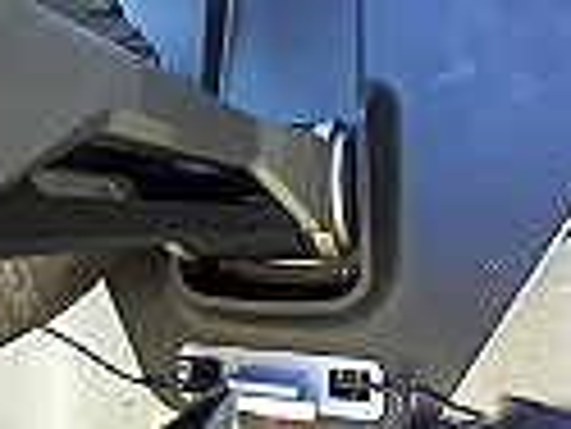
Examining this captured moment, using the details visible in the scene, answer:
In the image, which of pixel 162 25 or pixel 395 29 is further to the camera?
pixel 162 25

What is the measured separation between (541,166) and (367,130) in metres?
0.152

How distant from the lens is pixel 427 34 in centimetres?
38.1

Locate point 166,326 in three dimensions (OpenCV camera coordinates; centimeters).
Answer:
(-13.2, 12.5, 46.7)

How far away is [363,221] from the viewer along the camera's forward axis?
0.350 meters

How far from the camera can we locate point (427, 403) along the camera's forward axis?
34.8cm

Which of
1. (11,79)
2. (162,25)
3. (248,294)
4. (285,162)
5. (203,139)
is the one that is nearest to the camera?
(11,79)

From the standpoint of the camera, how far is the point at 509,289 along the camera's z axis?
330 millimetres

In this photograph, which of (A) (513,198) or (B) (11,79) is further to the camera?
(A) (513,198)

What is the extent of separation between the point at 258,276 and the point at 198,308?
72mm

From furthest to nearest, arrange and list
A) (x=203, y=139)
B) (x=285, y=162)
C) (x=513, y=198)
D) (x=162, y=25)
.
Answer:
(x=162, y=25), (x=513, y=198), (x=285, y=162), (x=203, y=139)

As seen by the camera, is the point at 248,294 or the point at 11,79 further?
the point at 248,294

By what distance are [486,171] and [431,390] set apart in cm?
19.7

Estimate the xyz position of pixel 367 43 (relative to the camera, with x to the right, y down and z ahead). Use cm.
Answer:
(8.2, -17.0, 40.3)

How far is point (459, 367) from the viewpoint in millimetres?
341

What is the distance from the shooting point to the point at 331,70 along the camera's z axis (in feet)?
1.470

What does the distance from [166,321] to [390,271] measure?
0.258 metres

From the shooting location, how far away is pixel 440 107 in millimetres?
366

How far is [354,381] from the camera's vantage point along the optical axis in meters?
0.370

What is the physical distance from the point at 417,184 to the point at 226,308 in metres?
0.221

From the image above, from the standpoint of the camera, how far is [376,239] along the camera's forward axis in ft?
1.219

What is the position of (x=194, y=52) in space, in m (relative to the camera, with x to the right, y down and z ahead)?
(-0.110, -0.197, 0.503)

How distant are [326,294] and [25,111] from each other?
0.303 metres
